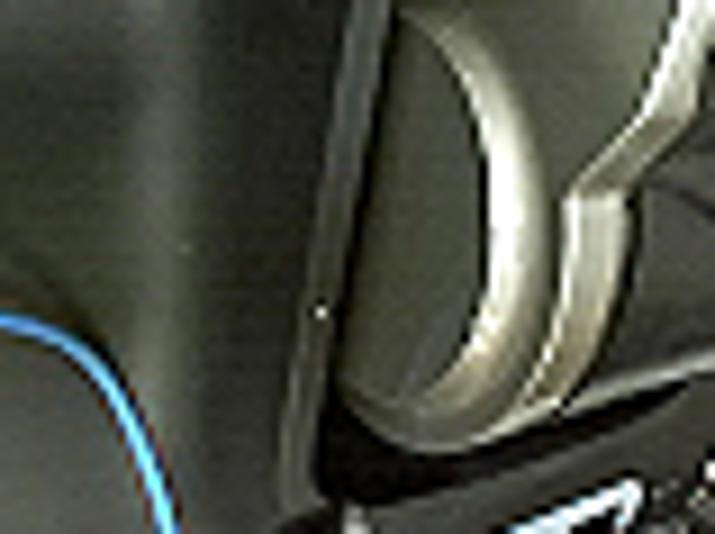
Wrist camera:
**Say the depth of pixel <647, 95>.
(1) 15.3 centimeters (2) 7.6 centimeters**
(1)

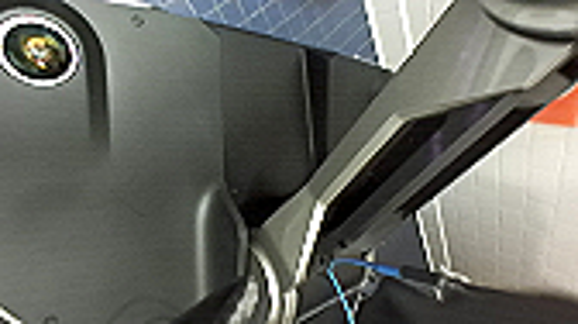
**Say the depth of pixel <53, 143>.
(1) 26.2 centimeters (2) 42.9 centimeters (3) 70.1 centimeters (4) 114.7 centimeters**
(1)

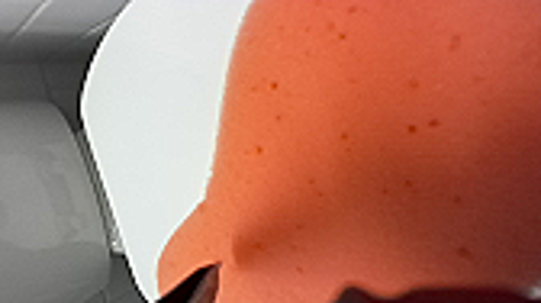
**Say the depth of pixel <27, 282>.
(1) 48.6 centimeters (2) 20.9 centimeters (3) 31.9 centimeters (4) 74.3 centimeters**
(3)

